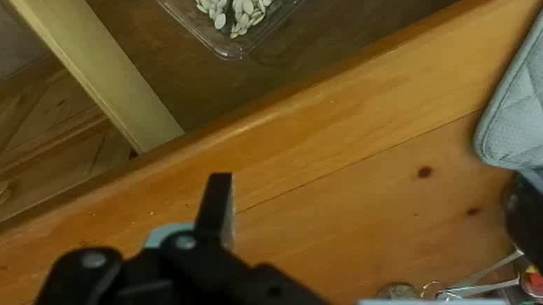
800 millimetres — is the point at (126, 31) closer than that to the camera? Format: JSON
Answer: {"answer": true}
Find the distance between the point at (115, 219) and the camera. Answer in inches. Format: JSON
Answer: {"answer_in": 19.9}
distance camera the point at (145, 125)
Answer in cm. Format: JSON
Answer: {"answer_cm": 52.9}
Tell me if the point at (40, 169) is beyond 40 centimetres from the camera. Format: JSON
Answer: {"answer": true}
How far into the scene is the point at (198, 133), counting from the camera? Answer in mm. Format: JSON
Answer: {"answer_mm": 471}
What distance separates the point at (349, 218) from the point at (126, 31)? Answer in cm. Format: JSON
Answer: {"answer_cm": 31.0}
